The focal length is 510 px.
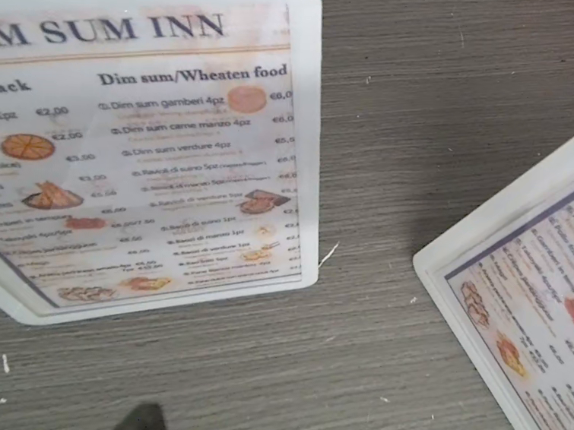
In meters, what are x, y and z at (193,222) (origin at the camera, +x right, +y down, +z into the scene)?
(-0.041, 0.002, 0.248)

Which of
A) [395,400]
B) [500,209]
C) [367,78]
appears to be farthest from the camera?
[367,78]

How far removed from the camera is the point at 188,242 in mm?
263

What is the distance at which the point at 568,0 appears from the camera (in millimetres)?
369

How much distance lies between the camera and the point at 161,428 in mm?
107

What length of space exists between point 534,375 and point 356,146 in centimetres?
16.9

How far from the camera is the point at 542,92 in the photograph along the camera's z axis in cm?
35.3

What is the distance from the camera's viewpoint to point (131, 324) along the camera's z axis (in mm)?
325

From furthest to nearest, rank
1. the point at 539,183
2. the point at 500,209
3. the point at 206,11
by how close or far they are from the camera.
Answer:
the point at 500,209, the point at 539,183, the point at 206,11

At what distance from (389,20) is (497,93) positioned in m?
0.096

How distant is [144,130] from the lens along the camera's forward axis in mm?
192

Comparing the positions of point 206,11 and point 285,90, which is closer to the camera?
point 206,11

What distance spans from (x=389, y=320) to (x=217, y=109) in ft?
0.621

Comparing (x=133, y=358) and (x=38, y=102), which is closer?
(x=38, y=102)

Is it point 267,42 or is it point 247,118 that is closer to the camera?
point 267,42

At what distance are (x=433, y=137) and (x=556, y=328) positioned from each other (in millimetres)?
150

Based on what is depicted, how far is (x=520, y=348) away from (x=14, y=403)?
27.6cm

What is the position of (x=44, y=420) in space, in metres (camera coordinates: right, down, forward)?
(-0.127, 0.101, 0.316)

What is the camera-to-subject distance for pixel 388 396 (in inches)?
12.30

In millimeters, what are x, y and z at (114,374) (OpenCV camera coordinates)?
(-93, 81, 320)

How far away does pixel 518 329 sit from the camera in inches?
10.37

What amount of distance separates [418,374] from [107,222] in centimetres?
19.5

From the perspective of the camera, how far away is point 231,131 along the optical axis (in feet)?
0.640
